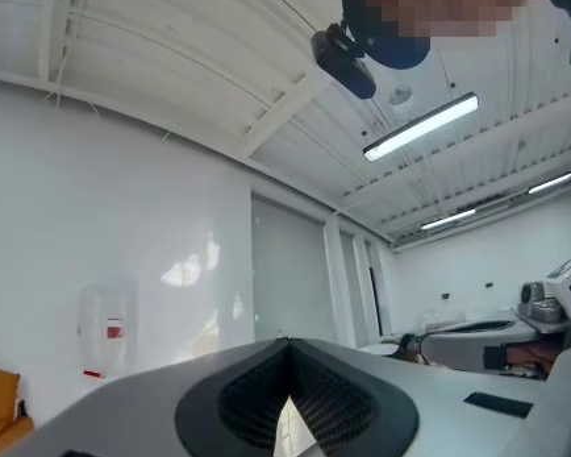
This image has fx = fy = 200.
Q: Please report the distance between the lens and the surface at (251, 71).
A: 136.7 cm
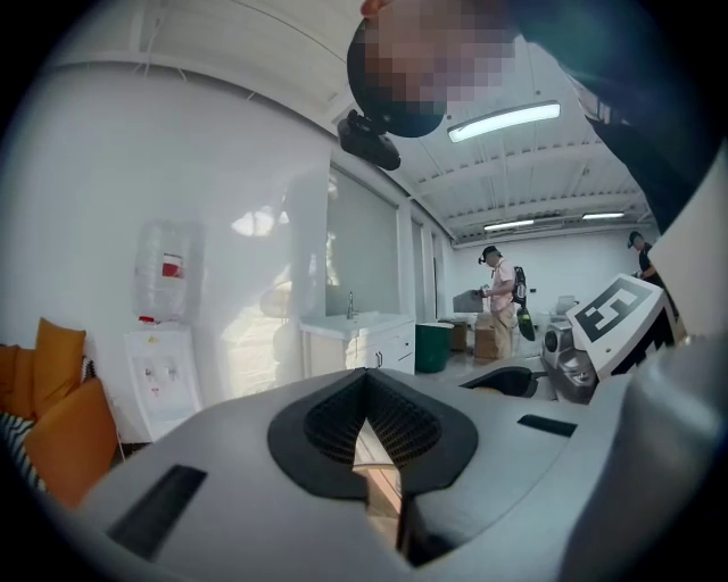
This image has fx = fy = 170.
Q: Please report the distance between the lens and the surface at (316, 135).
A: 143.0 cm
